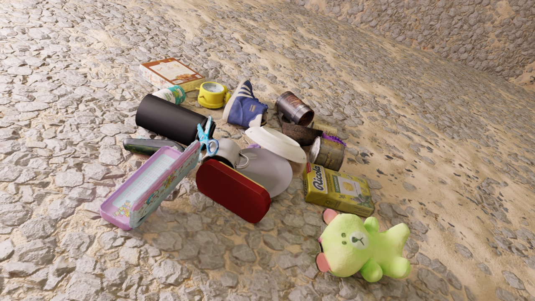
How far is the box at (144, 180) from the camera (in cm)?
74.3
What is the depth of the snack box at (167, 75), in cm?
119.7
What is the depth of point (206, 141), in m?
0.851
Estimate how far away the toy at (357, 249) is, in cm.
79.3
